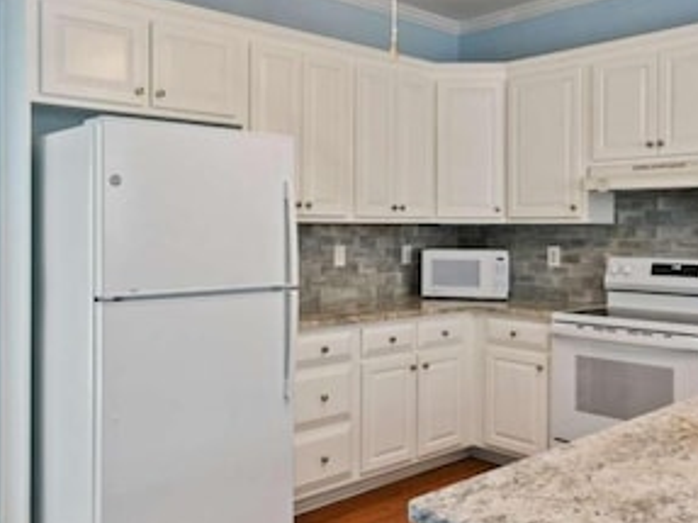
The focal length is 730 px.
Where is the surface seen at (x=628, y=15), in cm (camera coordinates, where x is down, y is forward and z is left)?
(-136, 402, -154)

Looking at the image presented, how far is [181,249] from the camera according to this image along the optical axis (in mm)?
2686

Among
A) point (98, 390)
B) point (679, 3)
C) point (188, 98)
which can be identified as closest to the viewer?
point (98, 390)

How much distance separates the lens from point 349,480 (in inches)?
140

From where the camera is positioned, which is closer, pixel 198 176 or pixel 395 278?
pixel 198 176

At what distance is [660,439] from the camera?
1.43m

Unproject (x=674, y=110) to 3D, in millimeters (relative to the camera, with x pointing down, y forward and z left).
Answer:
(-726, 3508, -1558)

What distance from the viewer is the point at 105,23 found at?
2.87 m

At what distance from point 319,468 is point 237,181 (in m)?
1.42

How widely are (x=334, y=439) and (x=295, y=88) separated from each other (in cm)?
168

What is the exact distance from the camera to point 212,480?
111 inches

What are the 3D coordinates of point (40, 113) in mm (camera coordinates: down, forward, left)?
(-625, 3041, 1296)

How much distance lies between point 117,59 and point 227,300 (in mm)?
1068

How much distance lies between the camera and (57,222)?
9.01 feet

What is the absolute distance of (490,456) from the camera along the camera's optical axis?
414 cm

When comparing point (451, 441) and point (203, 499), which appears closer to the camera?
point (203, 499)

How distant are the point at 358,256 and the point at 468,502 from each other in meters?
3.14

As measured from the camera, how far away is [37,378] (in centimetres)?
291

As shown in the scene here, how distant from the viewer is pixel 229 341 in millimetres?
2845

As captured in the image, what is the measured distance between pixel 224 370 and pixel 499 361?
171cm

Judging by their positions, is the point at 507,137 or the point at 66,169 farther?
the point at 507,137

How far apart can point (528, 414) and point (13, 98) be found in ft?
9.31

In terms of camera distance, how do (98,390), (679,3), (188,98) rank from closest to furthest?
(98,390) → (188,98) → (679,3)
